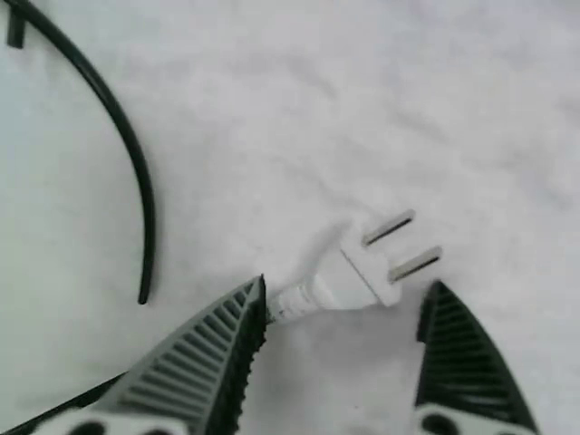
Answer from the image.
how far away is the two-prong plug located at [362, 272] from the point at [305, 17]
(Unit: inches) About 2.9in, straight-line.
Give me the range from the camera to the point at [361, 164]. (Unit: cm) That's 12.0cm.
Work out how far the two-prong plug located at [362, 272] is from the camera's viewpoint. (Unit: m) Somewhere near 0.122m.
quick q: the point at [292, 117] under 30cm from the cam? Yes
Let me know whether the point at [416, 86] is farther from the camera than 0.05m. Yes
